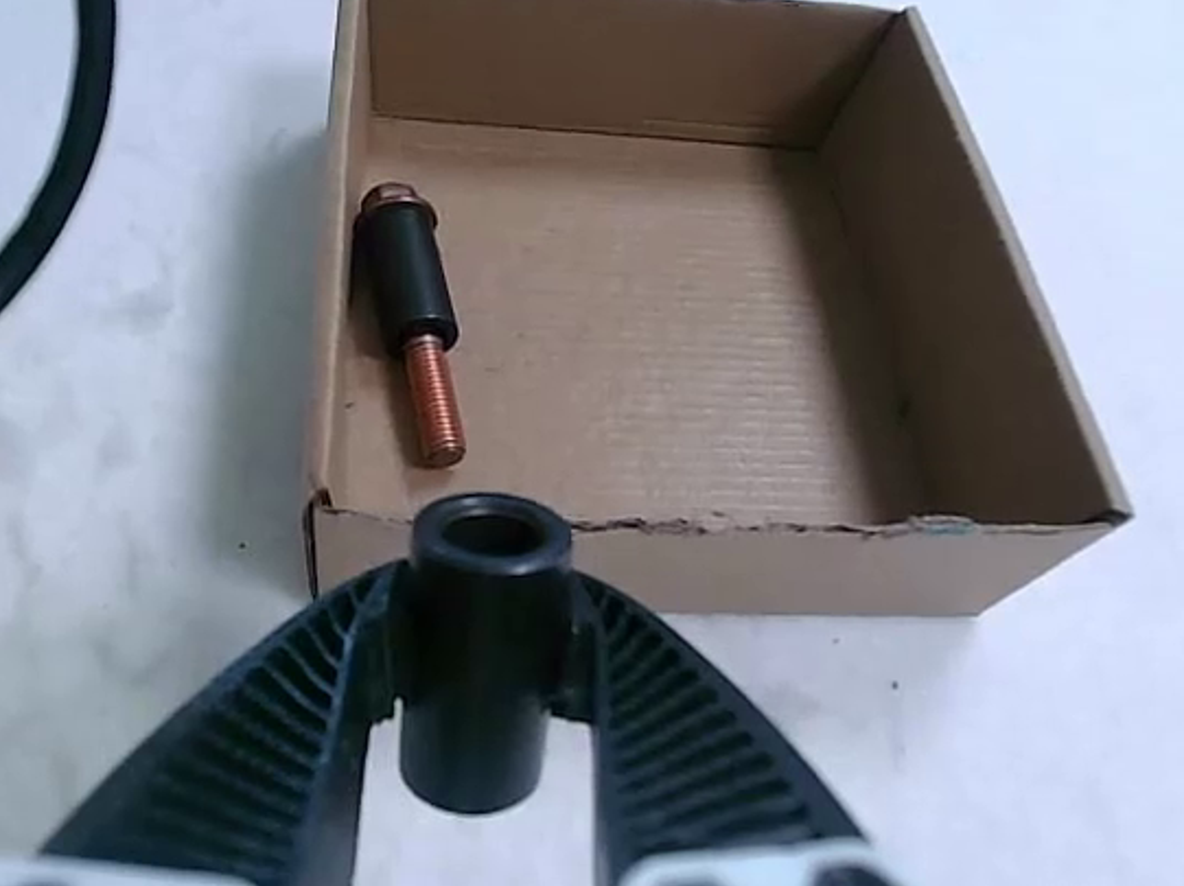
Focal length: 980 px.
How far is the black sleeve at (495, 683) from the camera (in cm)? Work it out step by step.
Actual size ≈ 4.4 cm
Edges: (495, 495), (495, 812)
Apparent size = 812 − 495 = 317 px
Depth = focal length × actual size ÷ apparent size = 980 × 4.4 ÷ 317 = 13.6 cm
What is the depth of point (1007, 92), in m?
0.35
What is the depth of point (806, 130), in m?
0.31
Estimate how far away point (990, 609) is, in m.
0.23
